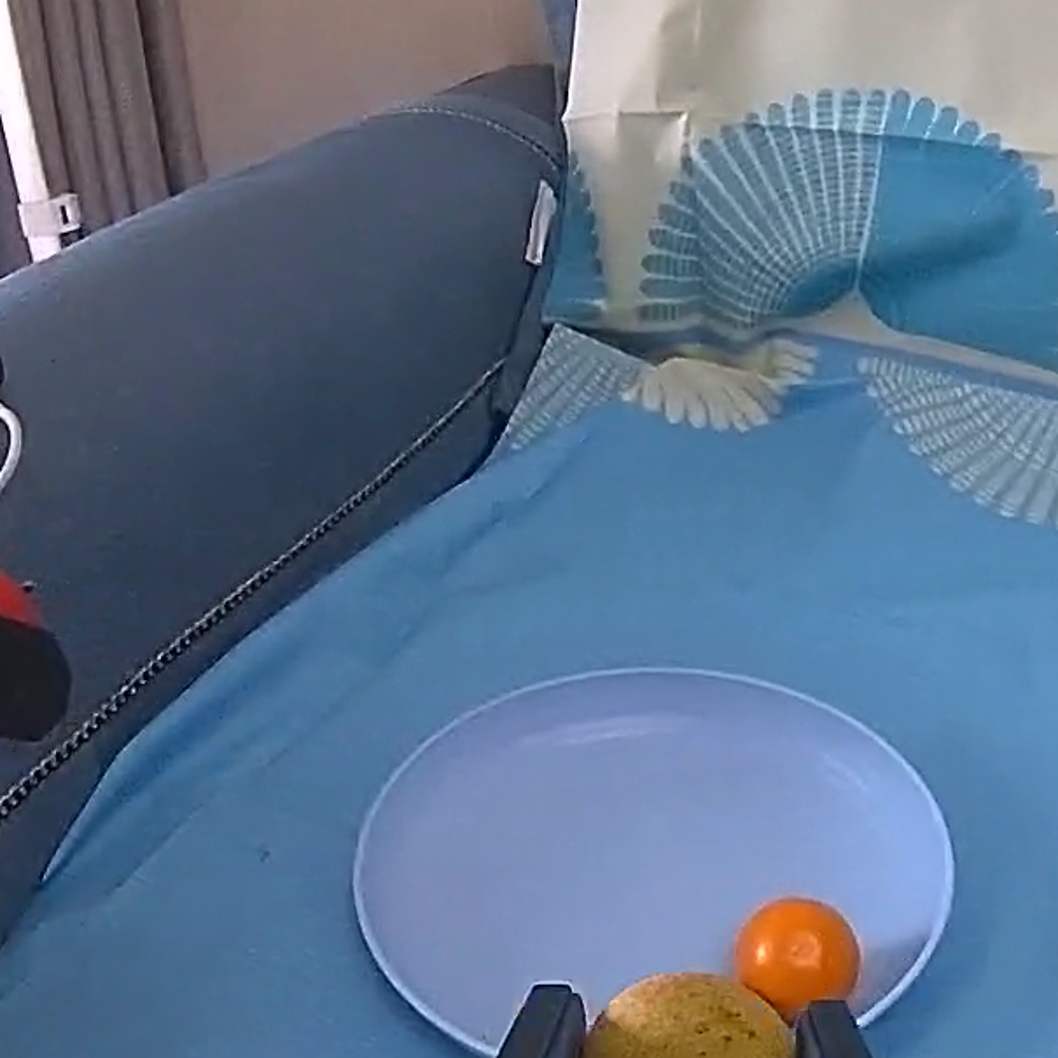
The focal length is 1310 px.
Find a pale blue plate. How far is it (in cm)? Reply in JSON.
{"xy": [595, 836], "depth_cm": 45.4}
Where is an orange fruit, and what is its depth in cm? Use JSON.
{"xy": [798, 953], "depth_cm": 37.7}
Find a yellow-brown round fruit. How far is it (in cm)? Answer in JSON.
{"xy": [691, 1057], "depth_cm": 11.8}
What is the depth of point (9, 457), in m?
0.375
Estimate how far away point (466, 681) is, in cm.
53.2
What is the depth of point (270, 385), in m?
0.538
